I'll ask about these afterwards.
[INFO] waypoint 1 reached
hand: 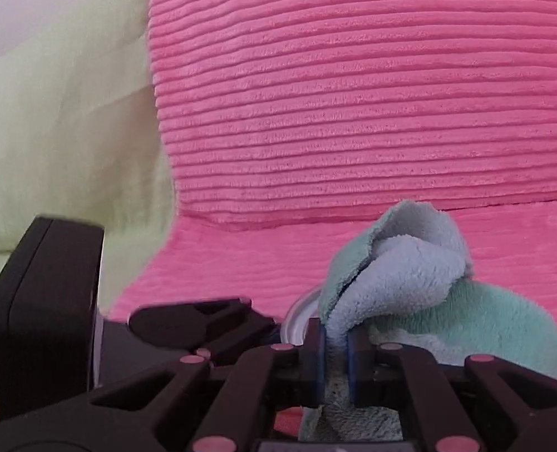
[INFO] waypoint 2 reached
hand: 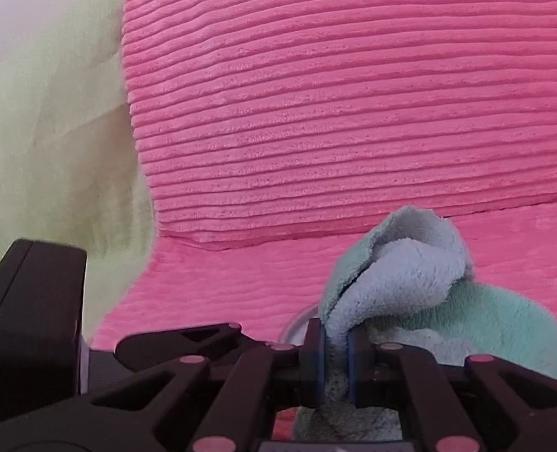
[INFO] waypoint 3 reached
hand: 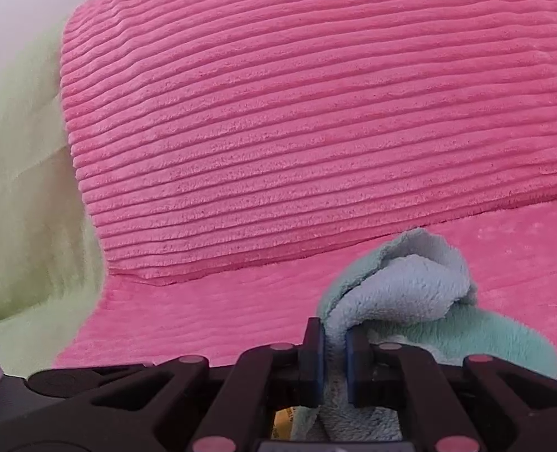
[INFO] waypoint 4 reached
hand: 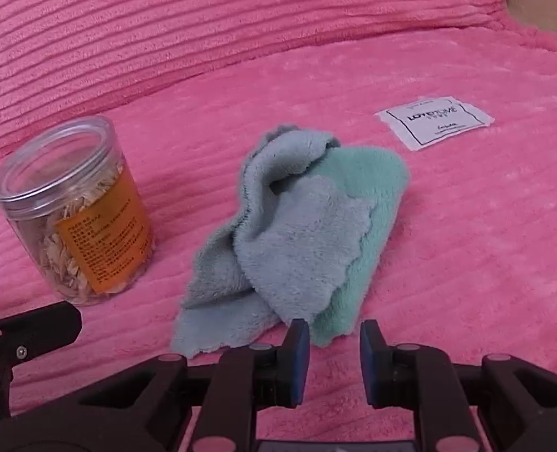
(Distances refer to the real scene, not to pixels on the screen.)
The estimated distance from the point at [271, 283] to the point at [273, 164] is 7 centimeters.
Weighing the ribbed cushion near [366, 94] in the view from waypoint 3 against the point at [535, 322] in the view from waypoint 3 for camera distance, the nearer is the point at [535, 322] in the view from waypoint 3.
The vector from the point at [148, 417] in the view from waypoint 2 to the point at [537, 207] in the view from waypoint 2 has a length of 52 centimeters.
